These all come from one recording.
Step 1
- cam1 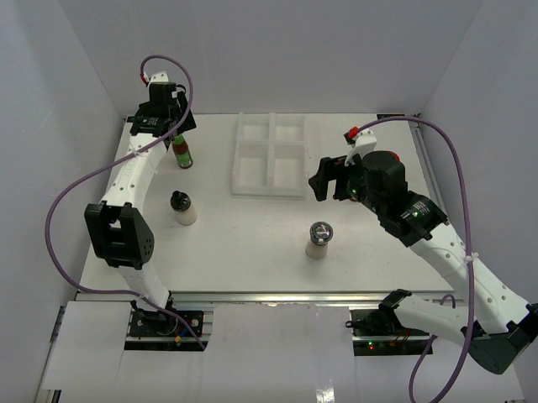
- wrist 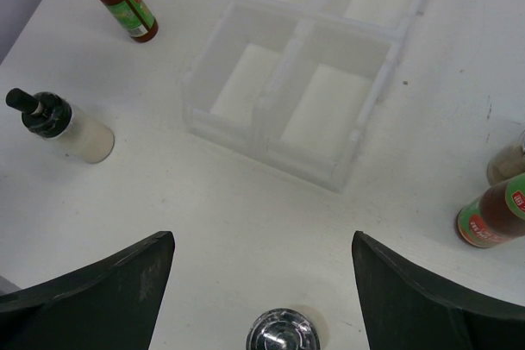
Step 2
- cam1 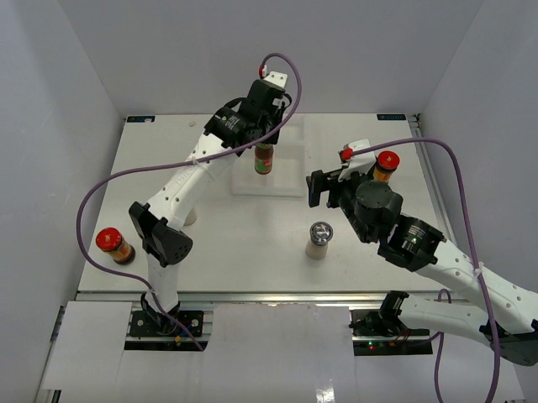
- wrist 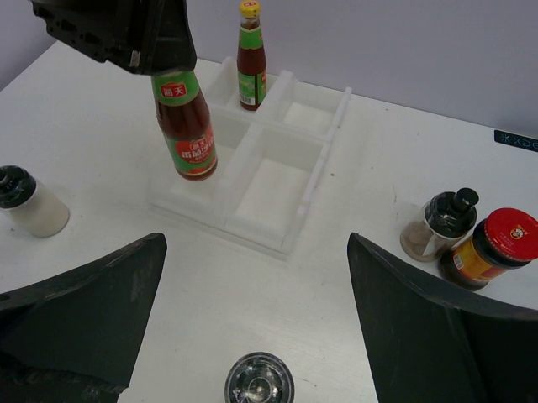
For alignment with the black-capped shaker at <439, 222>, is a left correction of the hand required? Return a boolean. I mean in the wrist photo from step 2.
false
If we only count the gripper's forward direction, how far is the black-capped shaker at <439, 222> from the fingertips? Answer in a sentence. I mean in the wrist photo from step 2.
Looking down the gripper's axis, the fingertips are behind the black-capped shaker at <439, 222> by 16.6 centimetres.
